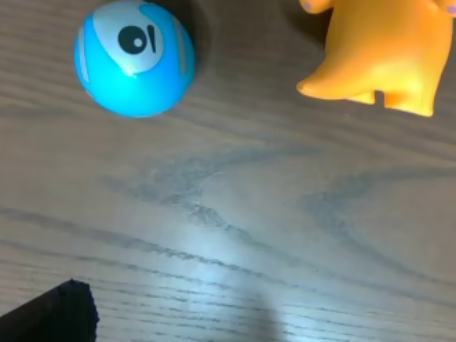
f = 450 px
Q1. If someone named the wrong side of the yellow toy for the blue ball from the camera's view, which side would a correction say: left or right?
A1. Left

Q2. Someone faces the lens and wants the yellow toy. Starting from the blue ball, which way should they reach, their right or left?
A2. Left

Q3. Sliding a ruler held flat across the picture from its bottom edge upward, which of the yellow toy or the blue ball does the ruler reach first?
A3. The blue ball

